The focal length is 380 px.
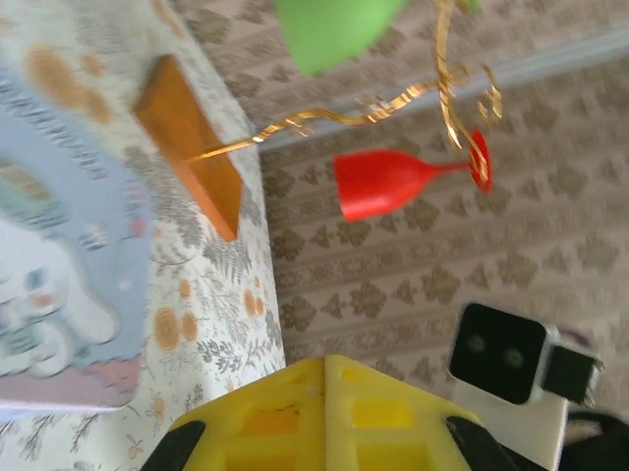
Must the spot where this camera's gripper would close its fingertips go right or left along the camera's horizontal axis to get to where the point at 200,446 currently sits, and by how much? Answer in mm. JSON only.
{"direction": "left", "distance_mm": 19}

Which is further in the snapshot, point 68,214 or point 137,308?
point 137,308

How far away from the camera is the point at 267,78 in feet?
2.352

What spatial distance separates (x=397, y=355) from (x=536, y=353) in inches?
20.67

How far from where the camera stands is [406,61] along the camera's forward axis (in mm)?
728

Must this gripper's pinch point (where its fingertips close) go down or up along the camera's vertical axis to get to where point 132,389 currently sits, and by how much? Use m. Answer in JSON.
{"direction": "down", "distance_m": 0.040}

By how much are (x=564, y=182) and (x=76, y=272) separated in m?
0.781

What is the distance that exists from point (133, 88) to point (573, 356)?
422 millimetres

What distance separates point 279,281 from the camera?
0.764 metres

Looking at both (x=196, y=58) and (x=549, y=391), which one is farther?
(x=196, y=58)

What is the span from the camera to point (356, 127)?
2.712 ft

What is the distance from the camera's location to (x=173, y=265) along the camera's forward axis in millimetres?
384

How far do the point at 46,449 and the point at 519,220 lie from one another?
72.7 centimetres

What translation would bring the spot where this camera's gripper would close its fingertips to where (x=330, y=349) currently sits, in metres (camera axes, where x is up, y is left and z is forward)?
(-0.174, -0.022, 0.608)

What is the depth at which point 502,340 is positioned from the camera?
7.24 inches

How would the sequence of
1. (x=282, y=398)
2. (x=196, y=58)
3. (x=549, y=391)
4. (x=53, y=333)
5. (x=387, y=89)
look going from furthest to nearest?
(x=387, y=89), (x=196, y=58), (x=549, y=391), (x=53, y=333), (x=282, y=398)

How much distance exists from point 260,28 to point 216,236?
1.159 ft

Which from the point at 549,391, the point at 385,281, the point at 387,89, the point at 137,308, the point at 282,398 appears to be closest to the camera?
the point at 282,398

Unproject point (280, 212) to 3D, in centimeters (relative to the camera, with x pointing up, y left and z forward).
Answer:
(5.0, 7.9, 80.9)

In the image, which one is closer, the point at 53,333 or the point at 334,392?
the point at 334,392

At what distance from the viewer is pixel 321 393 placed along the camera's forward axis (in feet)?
0.235

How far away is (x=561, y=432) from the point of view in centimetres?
17.4

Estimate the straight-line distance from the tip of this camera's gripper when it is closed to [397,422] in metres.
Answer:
0.025

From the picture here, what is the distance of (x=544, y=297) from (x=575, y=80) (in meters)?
0.440

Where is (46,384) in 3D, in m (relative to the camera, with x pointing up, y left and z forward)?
(-0.056, 0.102, 0.143)

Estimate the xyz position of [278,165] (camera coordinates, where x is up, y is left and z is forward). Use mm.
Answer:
(156, 87, 844)

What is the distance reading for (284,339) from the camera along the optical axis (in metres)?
0.727
